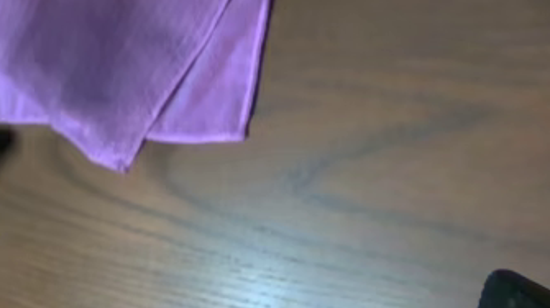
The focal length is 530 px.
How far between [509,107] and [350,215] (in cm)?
9.7

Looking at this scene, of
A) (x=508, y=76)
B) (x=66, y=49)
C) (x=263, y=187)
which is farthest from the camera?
(x=66, y=49)

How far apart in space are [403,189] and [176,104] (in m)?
0.150

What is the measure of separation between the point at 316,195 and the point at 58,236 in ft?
0.651

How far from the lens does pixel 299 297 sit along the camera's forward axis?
1.030 feet

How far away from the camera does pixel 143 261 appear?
0.353m

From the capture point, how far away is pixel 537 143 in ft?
0.886

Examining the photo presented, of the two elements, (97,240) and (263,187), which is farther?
(97,240)

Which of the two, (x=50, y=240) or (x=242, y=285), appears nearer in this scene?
(x=242, y=285)

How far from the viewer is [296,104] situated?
314 mm

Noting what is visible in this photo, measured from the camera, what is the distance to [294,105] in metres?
0.315

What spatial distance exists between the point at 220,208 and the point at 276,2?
5.16 inches

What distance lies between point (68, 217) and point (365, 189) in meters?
0.215

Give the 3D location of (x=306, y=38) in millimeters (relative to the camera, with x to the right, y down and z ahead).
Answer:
(18, -68, 312)

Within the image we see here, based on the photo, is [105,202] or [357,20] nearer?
[357,20]

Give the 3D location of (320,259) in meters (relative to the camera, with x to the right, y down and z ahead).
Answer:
(0.025, 0.059, 0.309)

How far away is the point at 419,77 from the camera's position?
11.39 inches

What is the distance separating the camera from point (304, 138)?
31.3 centimetres

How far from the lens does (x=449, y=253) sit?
11.22 inches

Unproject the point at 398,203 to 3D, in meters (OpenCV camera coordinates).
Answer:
(0.064, 0.026, 0.294)

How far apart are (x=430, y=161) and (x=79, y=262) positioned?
248 millimetres

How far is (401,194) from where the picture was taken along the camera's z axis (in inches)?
11.55

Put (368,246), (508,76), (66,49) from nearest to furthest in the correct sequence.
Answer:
(508,76) < (368,246) < (66,49)
